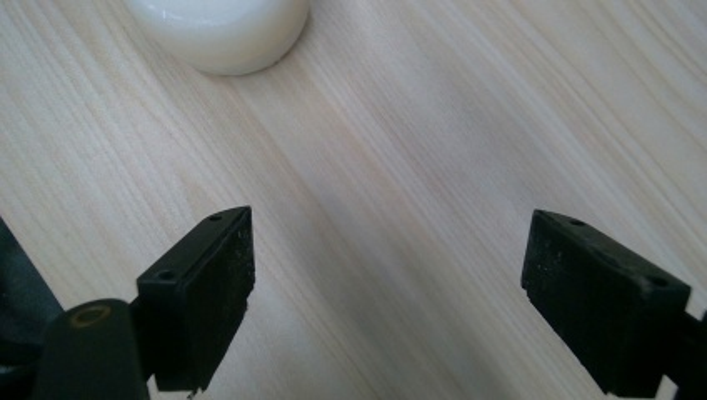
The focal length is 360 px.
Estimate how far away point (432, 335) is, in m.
0.144
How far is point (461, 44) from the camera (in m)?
0.155
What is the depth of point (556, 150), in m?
0.152
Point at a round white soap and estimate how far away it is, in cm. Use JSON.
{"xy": [232, 37], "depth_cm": 12.0}
